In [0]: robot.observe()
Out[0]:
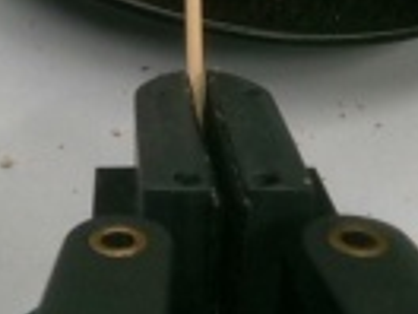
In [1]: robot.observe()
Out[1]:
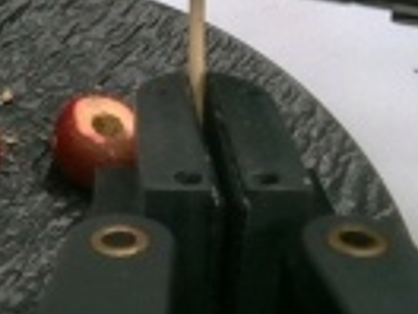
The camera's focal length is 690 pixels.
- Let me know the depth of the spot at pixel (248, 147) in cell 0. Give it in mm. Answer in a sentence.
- The spot at pixel (248, 147) in cell 0 has a depth from the camera of 82 mm.
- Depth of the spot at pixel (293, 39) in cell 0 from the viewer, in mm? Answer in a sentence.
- The distance from the camera to the spot at pixel (293, 39) in cell 0 is 162 mm.
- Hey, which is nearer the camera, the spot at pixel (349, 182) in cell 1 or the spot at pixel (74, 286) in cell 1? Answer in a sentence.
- Measured from the camera, the closer of the spot at pixel (349, 182) in cell 1 and the spot at pixel (74, 286) in cell 1 is the spot at pixel (74, 286) in cell 1.
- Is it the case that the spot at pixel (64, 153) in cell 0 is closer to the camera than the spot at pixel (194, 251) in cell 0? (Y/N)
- N.
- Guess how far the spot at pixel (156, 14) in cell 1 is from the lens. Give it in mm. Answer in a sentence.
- The scene depth at the spot at pixel (156, 14) in cell 1 is 268 mm.
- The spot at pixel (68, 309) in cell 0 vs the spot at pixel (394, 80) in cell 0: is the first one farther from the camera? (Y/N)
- N.
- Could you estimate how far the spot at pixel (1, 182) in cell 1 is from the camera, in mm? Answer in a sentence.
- Looking through the camera, the spot at pixel (1, 182) in cell 1 is about 204 mm away.
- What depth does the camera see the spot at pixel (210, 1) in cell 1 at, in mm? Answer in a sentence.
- The camera is separated from the spot at pixel (210, 1) in cell 1 by 328 mm.
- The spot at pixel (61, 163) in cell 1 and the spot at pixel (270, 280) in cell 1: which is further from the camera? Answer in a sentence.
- Given the spot at pixel (61, 163) in cell 1 and the spot at pixel (270, 280) in cell 1, the farther one from the lens is the spot at pixel (61, 163) in cell 1.
